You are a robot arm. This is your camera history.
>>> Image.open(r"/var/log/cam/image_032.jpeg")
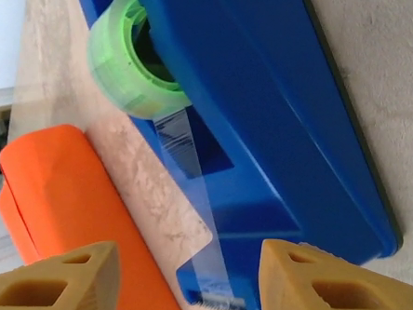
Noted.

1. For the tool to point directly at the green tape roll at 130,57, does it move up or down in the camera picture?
up
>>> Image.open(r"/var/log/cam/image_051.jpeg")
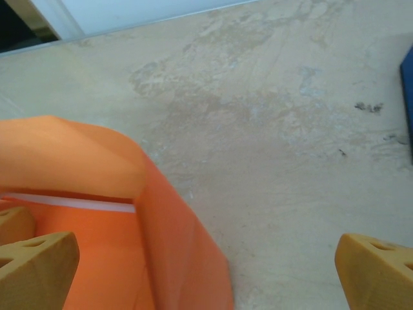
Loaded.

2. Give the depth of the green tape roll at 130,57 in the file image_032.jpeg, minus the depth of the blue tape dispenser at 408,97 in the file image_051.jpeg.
-0.185 m
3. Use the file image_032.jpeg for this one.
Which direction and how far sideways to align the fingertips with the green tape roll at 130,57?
left: 0.019 m
